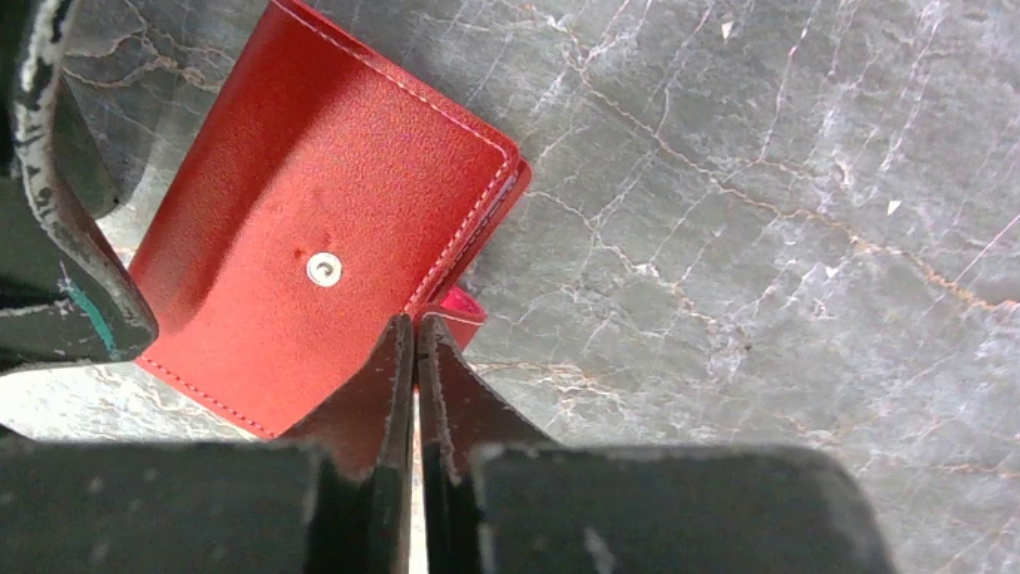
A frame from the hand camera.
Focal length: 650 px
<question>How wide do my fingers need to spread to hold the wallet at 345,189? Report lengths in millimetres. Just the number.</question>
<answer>87</answer>
